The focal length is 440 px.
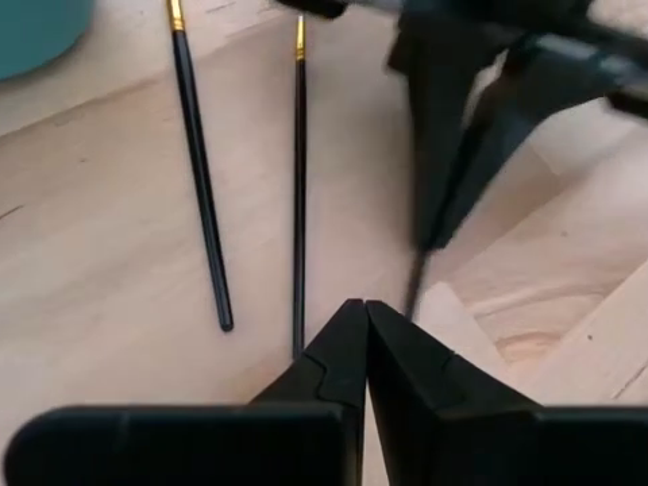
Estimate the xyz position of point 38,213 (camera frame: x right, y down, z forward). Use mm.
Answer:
(-102, -10, 156)

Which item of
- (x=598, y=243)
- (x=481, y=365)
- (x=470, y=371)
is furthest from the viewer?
(x=598, y=243)

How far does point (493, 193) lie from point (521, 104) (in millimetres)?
51

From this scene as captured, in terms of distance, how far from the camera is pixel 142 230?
160 millimetres

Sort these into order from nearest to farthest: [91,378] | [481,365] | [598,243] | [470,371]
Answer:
[470,371] → [91,378] → [481,365] → [598,243]

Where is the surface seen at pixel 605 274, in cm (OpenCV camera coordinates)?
(12.1, 1.4, 18.6)

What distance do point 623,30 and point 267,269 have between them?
147 millimetres

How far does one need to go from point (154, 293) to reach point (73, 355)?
0.032 meters

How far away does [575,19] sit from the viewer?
138 mm

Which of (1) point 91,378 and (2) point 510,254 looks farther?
(2) point 510,254

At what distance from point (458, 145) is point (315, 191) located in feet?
0.188

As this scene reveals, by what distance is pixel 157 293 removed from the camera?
154 mm

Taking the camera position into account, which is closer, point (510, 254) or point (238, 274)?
point (238, 274)

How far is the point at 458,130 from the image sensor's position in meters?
0.153

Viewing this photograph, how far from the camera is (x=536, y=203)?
0.193 metres

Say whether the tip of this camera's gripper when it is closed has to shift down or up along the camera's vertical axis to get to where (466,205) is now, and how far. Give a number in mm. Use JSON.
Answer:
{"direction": "up", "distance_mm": 34}

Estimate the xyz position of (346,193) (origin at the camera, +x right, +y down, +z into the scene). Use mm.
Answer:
(9, -20, 179)

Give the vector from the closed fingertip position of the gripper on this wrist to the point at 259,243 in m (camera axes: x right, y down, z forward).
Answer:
(-0.035, -0.020, 0.057)

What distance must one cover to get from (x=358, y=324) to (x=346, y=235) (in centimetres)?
8.6

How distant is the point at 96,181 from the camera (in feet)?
0.536

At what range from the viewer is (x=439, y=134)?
0.154m

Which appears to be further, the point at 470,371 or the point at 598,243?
the point at 598,243

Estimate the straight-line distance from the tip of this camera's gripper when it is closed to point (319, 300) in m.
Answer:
0.054

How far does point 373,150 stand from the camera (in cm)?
18.8

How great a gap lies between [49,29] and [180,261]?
99 millimetres

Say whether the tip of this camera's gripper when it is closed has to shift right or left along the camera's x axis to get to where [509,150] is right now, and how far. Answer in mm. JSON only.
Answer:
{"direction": "right", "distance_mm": 55}

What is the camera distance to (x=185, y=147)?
0.174 metres
